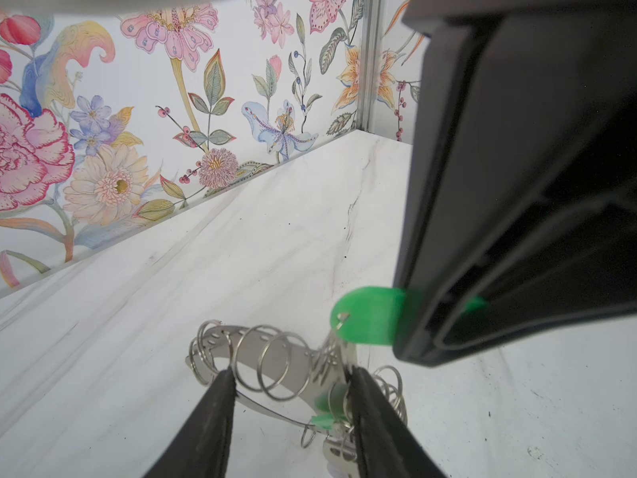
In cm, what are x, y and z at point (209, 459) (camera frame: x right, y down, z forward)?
(-2.8, 5.2, 6.7)

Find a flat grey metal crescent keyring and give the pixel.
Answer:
[250,347]

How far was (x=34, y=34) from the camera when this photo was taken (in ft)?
0.945

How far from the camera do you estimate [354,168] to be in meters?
0.587

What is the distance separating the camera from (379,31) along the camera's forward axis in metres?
0.672

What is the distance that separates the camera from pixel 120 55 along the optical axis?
1.165 feet

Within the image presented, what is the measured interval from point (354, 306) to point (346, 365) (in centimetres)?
3.4

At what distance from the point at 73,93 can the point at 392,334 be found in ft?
1.608

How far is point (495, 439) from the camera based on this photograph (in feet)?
0.782

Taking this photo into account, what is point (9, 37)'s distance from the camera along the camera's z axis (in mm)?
275

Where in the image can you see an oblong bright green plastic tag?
(368, 317)

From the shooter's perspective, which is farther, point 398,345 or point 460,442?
point 460,442

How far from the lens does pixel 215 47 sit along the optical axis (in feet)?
1.454

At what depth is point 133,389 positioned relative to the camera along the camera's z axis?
0.256 metres

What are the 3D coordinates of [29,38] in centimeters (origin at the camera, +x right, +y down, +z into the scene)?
(-35.2, -22.8, 28.6)

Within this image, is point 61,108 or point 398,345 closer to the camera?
point 398,345

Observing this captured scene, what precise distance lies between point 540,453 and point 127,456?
33.7 centimetres

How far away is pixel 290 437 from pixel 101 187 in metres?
0.442

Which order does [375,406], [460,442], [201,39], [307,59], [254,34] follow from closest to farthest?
1. [375,406]
2. [460,442]
3. [201,39]
4. [254,34]
5. [307,59]
